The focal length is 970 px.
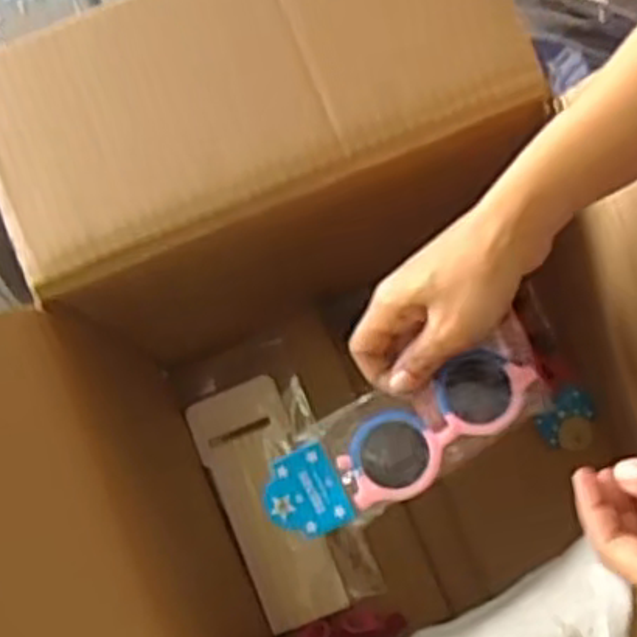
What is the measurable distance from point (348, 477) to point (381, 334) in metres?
0.083

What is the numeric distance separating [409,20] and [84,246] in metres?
0.227

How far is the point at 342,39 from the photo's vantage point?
57.8cm

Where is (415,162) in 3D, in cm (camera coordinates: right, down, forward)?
(5.9, -9.1, 57.9)

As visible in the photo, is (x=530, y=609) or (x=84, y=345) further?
(x=84, y=345)

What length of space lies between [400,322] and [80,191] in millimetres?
198

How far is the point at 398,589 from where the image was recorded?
2.462 feet

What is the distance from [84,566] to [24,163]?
231mm

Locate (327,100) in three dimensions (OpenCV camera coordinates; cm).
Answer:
(0.6, -12.4, 57.3)

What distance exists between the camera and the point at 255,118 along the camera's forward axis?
573mm

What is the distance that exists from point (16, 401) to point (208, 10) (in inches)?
9.75

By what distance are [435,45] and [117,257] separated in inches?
8.65

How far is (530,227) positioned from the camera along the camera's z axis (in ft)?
1.590

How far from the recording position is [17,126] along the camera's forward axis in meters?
0.583

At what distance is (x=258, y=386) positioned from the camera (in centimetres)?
79.3

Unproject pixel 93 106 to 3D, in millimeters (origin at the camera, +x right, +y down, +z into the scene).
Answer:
(-126, -119, 581)

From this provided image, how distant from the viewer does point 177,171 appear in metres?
0.570

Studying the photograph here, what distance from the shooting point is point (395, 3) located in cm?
57.7

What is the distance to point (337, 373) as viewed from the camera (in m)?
0.805
